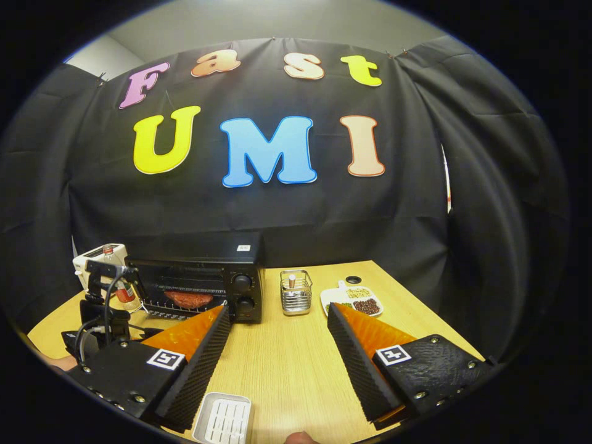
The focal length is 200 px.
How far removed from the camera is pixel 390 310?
1.388 ft

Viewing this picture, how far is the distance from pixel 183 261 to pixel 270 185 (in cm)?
44.5

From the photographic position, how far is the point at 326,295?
493mm

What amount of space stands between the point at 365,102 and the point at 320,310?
0.919 meters

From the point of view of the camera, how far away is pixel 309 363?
27.5 cm

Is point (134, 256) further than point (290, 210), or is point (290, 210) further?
point (290, 210)

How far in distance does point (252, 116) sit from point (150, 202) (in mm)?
562

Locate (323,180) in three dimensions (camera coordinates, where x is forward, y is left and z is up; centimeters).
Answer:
(71.6, -10.4, 17.4)

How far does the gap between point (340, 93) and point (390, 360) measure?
37.22 inches

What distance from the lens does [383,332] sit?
91 millimetres

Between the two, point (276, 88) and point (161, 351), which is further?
point (276, 88)

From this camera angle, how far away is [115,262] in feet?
1.113

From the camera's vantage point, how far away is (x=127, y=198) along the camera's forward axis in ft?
2.019

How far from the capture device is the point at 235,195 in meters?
0.687

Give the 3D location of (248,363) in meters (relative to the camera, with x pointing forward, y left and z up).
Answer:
(0.271, 0.080, -0.298)

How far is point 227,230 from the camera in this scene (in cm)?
70.3

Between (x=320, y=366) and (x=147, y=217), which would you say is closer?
(x=320, y=366)

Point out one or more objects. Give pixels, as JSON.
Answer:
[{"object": "white slotted tray", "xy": [223, 419]}]
